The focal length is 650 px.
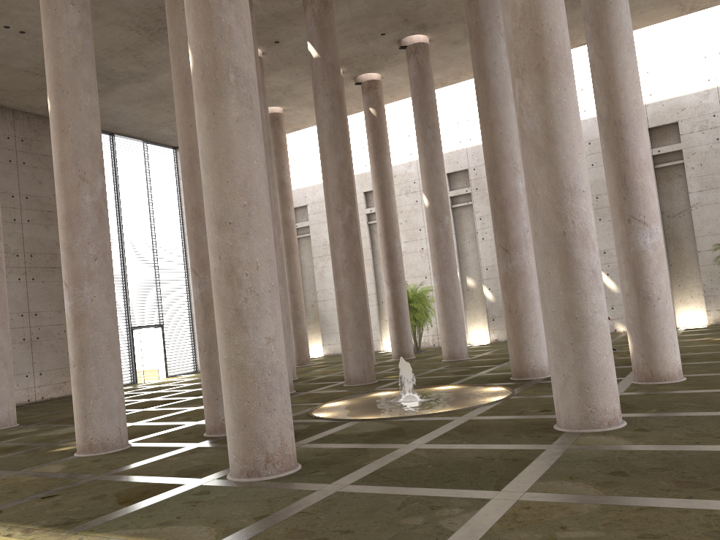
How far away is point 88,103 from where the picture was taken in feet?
35.6

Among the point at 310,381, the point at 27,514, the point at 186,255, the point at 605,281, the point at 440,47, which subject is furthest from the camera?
the point at 186,255

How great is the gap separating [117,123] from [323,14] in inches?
502

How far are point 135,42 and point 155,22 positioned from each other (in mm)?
1455

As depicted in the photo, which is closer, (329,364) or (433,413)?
(433,413)

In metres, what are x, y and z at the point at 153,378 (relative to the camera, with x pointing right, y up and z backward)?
(-9.19, -4.83, -28.83)

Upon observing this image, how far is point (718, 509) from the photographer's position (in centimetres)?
482

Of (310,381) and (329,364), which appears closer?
(310,381)

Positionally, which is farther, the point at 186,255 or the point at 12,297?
the point at 186,255

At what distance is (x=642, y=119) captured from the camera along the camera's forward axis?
37.7 ft

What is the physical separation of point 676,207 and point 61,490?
22276mm

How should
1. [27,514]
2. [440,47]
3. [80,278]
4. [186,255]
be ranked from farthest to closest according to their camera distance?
[186,255] → [440,47] → [80,278] → [27,514]

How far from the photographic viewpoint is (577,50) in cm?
2531

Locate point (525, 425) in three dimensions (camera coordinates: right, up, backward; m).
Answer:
(2.24, -2.11, -8.78)

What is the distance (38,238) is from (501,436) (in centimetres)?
2055

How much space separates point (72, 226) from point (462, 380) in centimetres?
886

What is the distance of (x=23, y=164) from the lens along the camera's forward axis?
2330cm

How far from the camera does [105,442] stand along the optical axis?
33.9 ft

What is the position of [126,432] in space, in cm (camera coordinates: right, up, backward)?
(-386, -269, -1067)

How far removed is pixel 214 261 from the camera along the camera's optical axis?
7656mm

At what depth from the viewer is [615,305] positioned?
24.4 m

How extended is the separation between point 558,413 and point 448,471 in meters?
2.22

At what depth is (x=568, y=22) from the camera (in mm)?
21320
